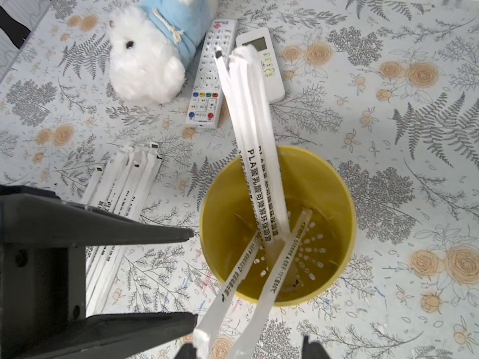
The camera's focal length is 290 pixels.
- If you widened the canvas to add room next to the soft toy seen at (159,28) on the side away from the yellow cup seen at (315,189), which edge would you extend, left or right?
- left
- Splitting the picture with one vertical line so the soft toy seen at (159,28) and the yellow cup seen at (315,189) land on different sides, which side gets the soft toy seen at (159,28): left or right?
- left
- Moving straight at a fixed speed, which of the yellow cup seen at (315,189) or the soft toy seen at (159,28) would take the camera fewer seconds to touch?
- the yellow cup
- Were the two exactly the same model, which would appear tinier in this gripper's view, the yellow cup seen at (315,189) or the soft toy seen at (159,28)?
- the soft toy
